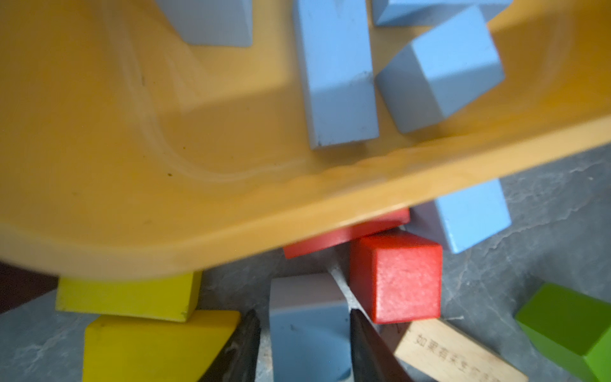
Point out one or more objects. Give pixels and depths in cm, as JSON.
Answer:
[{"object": "red cube", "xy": [395, 277], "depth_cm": 8.4}, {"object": "plain wooden plank", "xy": [452, 354], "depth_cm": 10.5}]

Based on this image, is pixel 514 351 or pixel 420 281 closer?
pixel 420 281

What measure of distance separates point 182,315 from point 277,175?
6.9cm

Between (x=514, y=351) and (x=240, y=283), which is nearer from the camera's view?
(x=240, y=283)

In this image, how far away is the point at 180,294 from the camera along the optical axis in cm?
9.0

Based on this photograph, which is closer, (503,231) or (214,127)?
(214,127)

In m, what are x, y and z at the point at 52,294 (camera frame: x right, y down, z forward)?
(-0.112, 0.043, 0.095)

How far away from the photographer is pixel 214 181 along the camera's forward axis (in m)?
0.096

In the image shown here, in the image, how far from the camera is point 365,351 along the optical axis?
0.236 feet

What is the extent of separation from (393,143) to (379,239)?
46 millimetres

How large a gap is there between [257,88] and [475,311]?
0.535 feet

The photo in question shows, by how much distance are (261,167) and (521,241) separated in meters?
0.153

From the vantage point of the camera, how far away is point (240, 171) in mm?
98

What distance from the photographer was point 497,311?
0.406 feet

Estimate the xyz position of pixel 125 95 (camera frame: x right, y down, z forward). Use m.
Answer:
(-0.075, -0.038, 0.090)

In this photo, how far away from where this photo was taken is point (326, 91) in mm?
87

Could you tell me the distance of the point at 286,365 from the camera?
0.079 metres

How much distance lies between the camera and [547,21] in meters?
0.114
